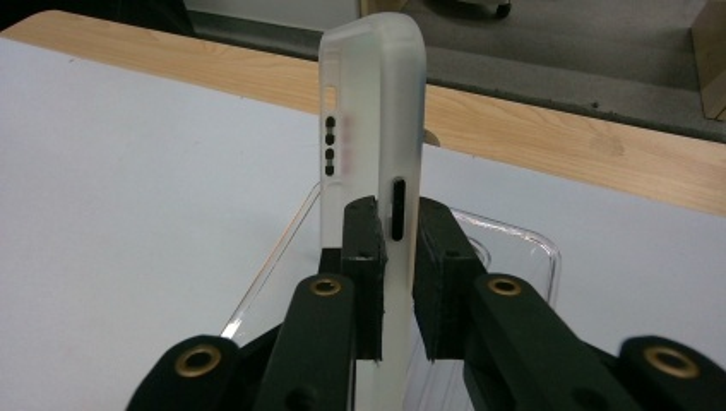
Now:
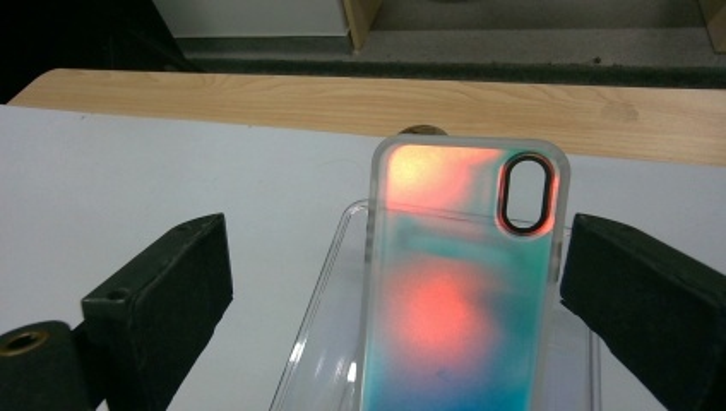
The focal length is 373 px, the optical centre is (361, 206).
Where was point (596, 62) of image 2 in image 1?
[594, 107]
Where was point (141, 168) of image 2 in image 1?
[121, 120]
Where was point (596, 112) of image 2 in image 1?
[585, 141]
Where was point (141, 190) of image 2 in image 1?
[117, 142]
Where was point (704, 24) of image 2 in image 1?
[698, 89]
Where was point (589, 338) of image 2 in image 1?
hidden
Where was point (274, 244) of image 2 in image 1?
[244, 215]
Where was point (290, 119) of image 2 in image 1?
[284, 98]
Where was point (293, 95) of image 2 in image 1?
[292, 76]
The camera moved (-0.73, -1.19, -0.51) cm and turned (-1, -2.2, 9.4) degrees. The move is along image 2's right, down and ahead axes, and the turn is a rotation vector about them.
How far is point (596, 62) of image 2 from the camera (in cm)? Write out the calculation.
In image 1: (594, 107)
Lens distortion: small
Without the rotation = (594, 107) rotated by (1, 2.2, -9.4) degrees = (595, 58)
Parallax in y = 58 - 62 = -4 px, too small to triangulate
Depth by eye ≈ 117.1 cm
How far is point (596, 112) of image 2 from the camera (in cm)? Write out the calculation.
In image 1: (585, 141)
Lens distortion: small
Without the rotation = (585, 141) rotated by (1, 2.2, -9.4) degrees = (591, 95)
Parallax in y = 95 - 112 = -17 px
Pixels from centre = 95 - 206 = -111 px
Depth = (focal length · move down - pixels from centre · move ahead) / parallax = (373 · (-1.19) - (-111) · (-0.51)) / (-17) = (-443.87 - 56.61) / (-17) = -500.48 / (-17) = 29.4 cm
